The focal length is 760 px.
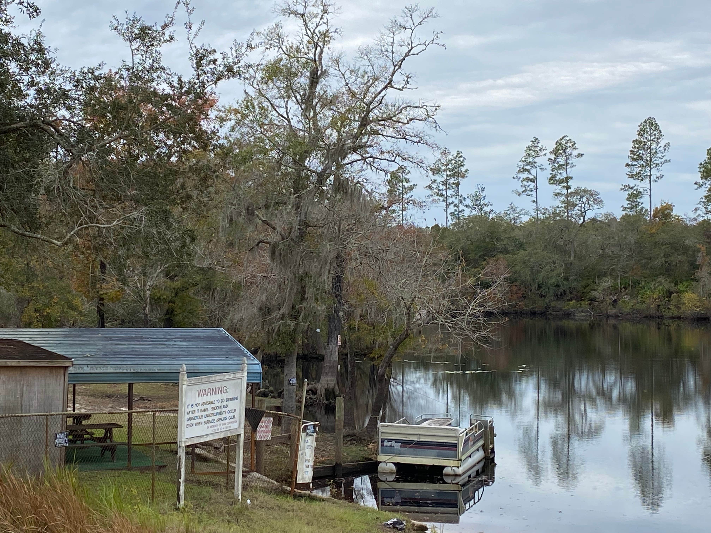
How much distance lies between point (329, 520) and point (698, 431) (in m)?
18.5

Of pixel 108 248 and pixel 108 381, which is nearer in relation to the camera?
pixel 108 381

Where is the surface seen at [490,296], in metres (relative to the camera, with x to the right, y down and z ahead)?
(4.39, 0.99, 24.67)

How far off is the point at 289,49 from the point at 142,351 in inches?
503

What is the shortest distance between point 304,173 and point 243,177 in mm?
1793

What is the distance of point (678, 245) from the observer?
74.8 m

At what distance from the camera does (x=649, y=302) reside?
7338cm

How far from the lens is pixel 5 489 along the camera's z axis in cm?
824

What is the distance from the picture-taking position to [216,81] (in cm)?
1582

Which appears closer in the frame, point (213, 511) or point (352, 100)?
point (213, 511)

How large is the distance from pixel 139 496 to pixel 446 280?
2218 centimetres

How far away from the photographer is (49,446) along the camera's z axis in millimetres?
10883

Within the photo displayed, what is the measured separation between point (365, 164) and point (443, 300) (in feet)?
17.0

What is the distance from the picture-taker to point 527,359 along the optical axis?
42969mm

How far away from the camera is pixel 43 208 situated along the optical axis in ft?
52.0

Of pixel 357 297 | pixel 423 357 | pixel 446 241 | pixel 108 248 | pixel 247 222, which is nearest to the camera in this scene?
pixel 108 248

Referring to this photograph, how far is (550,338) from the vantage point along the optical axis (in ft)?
181

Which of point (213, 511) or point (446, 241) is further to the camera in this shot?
point (446, 241)

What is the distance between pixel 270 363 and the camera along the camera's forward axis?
3900 centimetres

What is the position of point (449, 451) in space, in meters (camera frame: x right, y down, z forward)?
(2.28, 4.50, 18.36)

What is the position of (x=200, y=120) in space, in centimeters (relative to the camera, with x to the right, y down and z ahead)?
(-332, -314, 1623)

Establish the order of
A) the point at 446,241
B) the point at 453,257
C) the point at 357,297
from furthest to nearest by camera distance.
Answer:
the point at 446,241, the point at 453,257, the point at 357,297

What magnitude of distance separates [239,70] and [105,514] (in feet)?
35.4
